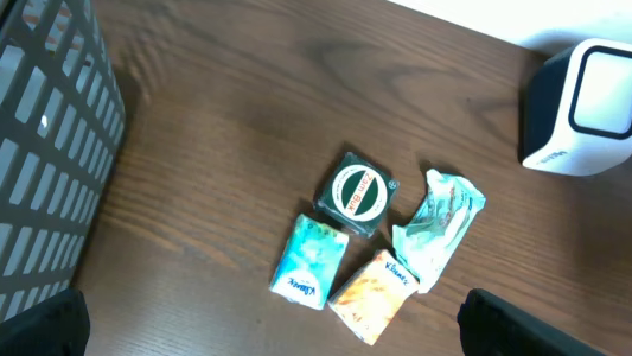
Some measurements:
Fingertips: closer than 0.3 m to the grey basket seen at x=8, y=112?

Yes.

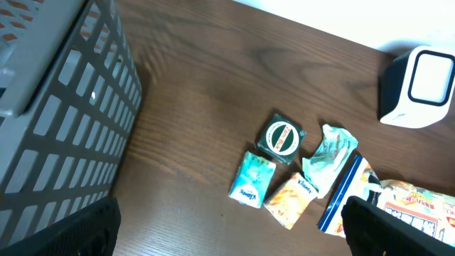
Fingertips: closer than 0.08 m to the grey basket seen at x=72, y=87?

No.

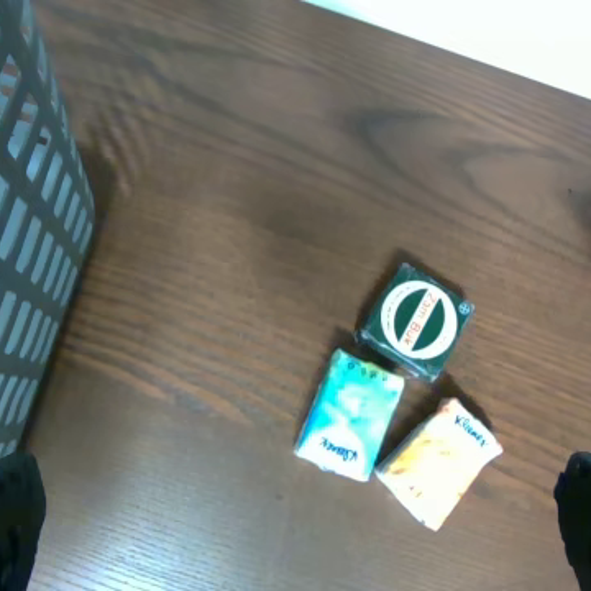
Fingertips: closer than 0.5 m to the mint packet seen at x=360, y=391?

Yes.

